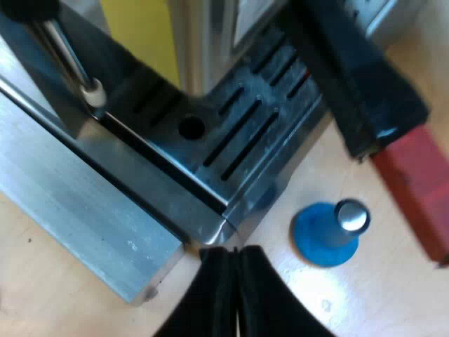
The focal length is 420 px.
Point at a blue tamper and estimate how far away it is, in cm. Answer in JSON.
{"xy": [327, 229], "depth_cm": 29.3}
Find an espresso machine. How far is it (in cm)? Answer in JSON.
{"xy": [159, 119], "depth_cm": 30.1}
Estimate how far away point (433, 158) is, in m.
0.15
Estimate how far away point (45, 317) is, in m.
0.32
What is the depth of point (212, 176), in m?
0.29
